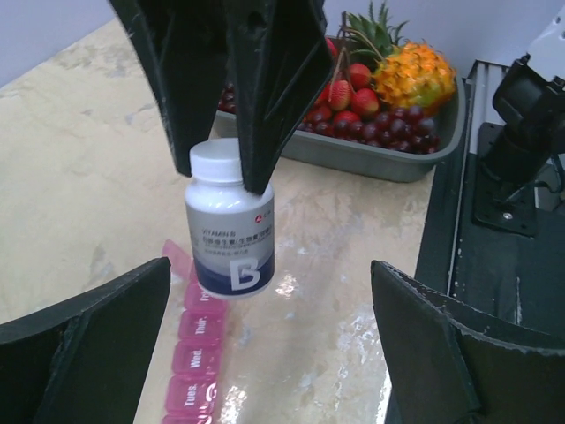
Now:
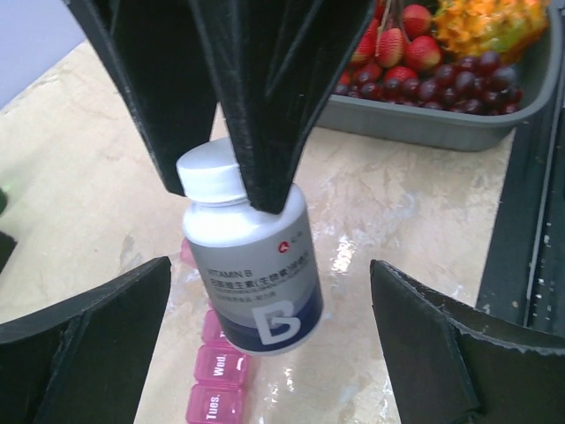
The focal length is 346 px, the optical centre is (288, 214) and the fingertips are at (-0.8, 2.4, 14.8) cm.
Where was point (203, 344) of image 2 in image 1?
[180, 340]
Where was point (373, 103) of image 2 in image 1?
[326, 138]
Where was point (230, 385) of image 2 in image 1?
[206, 375]
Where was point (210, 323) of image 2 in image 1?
[185, 323]
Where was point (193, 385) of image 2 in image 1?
[171, 377]
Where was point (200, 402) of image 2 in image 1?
[179, 391]
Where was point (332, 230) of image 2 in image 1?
[292, 244]
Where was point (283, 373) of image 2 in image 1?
[253, 365]
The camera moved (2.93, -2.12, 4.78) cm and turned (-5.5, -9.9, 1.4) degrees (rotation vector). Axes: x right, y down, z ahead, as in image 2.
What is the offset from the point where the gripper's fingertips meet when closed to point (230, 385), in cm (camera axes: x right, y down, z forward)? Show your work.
In image 1: (206, 375)
Lens distortion: small
Corrected for the turn = (206, 375) rotated by (5.5, 9.9, -1.4) degrees = (272, 334)
Parallax in y = 334 − 385 = -51 px
Pixels from centre = 334 − 214 = 120 px
Depth = (focal length × move down − pixels from centre × move ahead) ÷ parallax = (346 × (-2.12) − 120 × 4.78) ÷ (-51) = (-733.52 − 573.6) ÷ (-51) = -1307.12 ÷ (-51) = 25.6 cm
Right of the camera = (x − centre x) × depth ÷ focal length = (230 − 288) × 25.6 ÷ 346 = -4.3 cm
Down from the camera = (y − centre y) × depth ÷ focal length = (385 − 214) × 25.6 ÷ 346 = 12.7 cm
From the fingertips = (right, down, depth) − fingertips = (-4.3, 12.7, 25.6) − (-0.8, 2.4, 14.8) = (-3.5, 10.3, 10.8) cm
Would the fingertips close on that exact spot? no
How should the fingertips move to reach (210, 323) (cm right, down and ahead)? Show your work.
In image 1: (185, 323)
Lens distortion: small
Corrected for the turn = (185, 323) rotated by (5.5, 9.9, -1.4) degrees = (251, 286)
Parallax in x = 251 − 210 = 41 px
Pixels from centre = 251 − 288 = -37 px
Depth = (focal length × move right − pixels from centre × move ahead) ÷ parallax = (346 × 2.93 − (-37) × 4.78) ÷ 41 = (1013.78 − (-176.86)) ÷ 41 = 1190.64 ÷ 41 = 29.0 cm
Right of the camera = (x − centre x) × depth ÷ focal length = (210 − 288) × 29.0 ÷ 346 = -6.5 cm
Down from the camera = (y − centre y) × depth ÷ focal length = (323 − 214) × 29.0 ÷ 346 = 9.1 cm
From the fingertips = (right, down, depth) − fingertips = (-6.5, 9.1, 29.0) − (-0.8, 2.4, 14.8) = (-5.7, 6.7, 14.2) cm
Would the fingertips close on that exact spot? no
